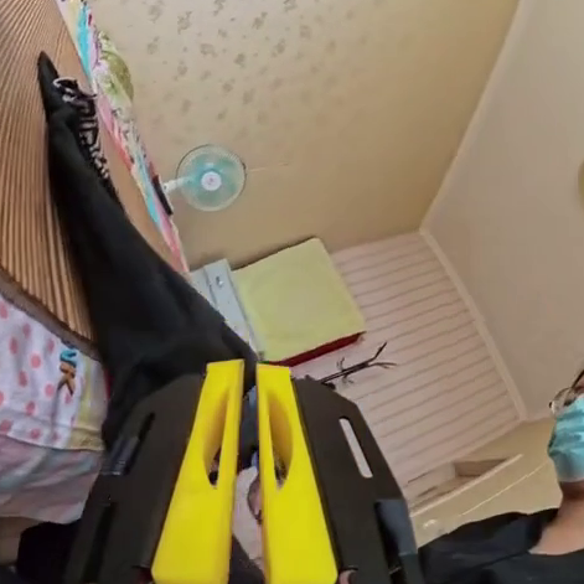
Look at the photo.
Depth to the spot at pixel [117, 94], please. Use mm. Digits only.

1191

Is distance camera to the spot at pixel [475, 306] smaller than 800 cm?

Yes

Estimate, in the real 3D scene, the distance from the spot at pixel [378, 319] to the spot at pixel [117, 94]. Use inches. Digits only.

111

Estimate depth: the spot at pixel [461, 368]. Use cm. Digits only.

319

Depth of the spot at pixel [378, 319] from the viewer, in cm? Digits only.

335

